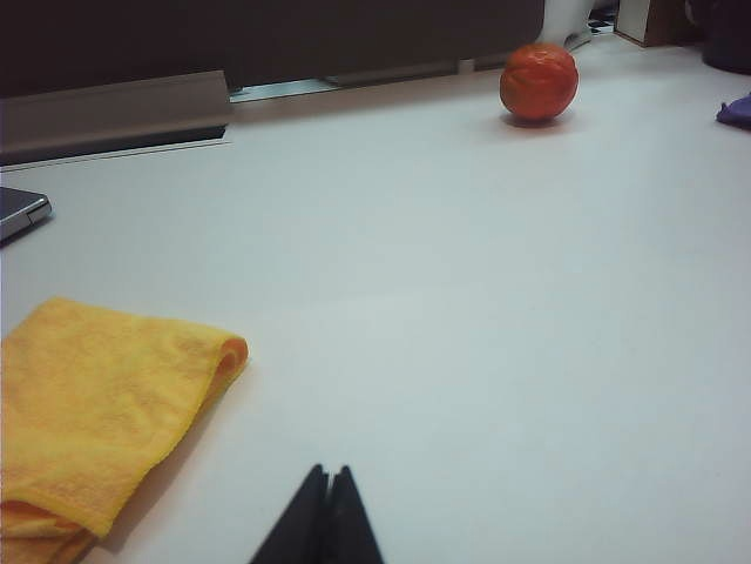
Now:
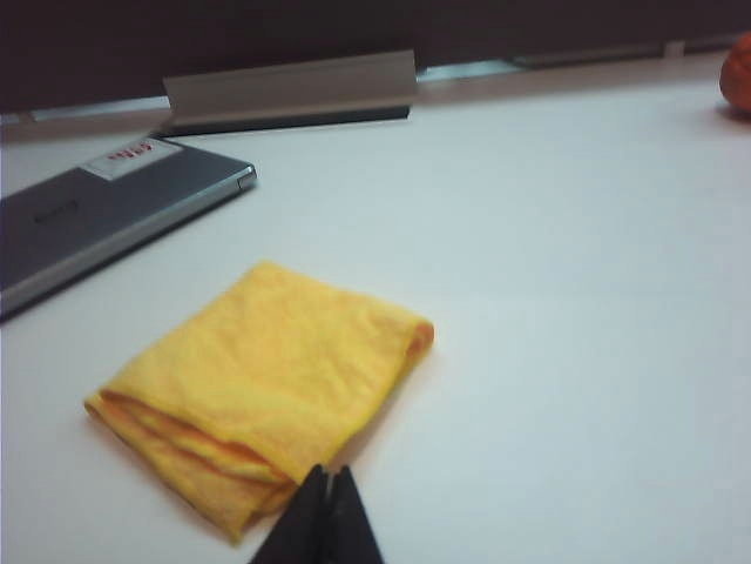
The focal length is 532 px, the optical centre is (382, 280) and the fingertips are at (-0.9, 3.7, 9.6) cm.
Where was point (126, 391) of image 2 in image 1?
out of view
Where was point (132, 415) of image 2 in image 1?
out of view
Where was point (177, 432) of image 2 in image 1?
out of view
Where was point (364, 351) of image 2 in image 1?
[169, 378]
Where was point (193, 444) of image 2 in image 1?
out of view
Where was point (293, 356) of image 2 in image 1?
[88, 395]
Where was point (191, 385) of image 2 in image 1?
out of view
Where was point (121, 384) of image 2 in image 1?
out of view
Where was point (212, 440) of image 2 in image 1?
out of view
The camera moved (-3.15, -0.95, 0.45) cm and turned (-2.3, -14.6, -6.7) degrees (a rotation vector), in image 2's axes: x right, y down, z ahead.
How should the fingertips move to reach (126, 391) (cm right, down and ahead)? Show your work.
Match in image 1: out of view, so can't triangulate
Depth by eye ≈ 29.1 cm
Right of the camera = (x − centre x) × depth ÷ focal length = (126 − 382) × 29.1 ÷ 532 = -14.0 cm
Down from the camera = (y − centre y) × depth ÷ focal length = (391 − 280) × 29.1 ÷ 532 = 6.1 cm
From the fingertips = (right, down, depth) − fingertips = (-14.0, 6.1, 29.1) − (-0.9, 3.7, 9.6) = (-13.1, 2.4, 19.5) cm
If I closed now, would that point be between the fingertips? no
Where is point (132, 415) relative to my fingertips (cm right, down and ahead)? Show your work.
Match in image 1: out of view, so can't triangulate
Depth by eye ≈ 28.9 cm
Right of the camera = (x − centre x) × depth ÷ focal length = (132 − 382) × 28.9 ÷ 532 = -13.6 cm
Down from the camera = (y − centre y) × depth ÷ focal length = (415 − 280) × 28.9 ÷ 532 = 7.3 cm
From the fingertips = (right, down, depth) − fingertips = (-13.6, 7.3, 28.9) − (-0.9, 3.7, 9.6) = (-12.7, 3.6, 19.3) cm
If I closed now, would that point be between the fingertips? no
